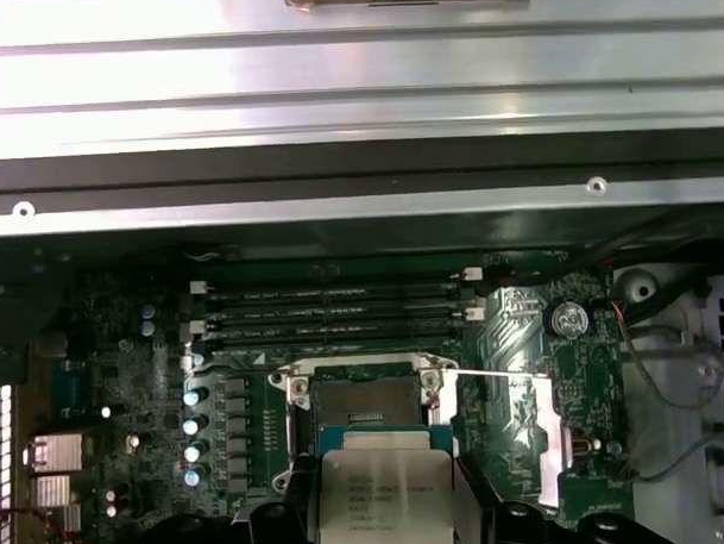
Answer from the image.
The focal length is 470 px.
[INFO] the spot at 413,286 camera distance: 258 millimetres.
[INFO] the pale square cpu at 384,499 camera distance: 144 millimetres.
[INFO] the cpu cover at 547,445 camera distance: 208 millimetres.
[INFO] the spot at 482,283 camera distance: 241 millimetres.
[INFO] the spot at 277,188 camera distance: 113 millimetres.
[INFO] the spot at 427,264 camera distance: 259 millimetres.
